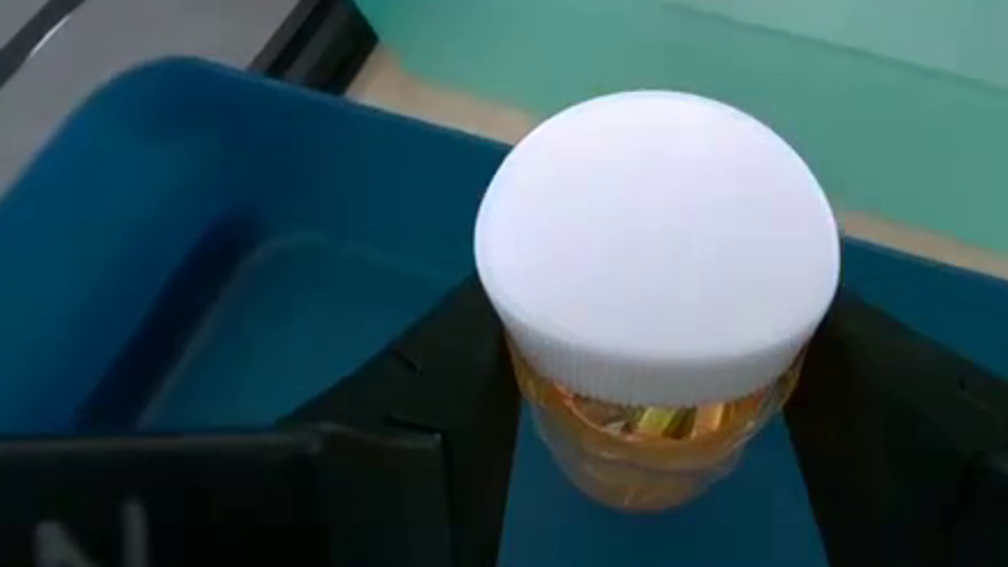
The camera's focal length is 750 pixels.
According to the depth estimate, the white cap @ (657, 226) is 0.088 m from the camera.
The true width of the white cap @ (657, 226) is 0.042 m.
